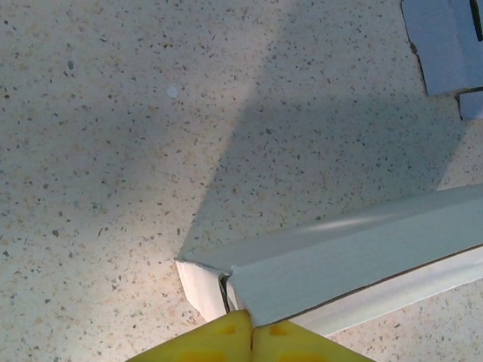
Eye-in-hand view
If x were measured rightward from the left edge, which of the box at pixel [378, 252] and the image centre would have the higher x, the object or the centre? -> the object
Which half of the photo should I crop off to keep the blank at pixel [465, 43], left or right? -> left
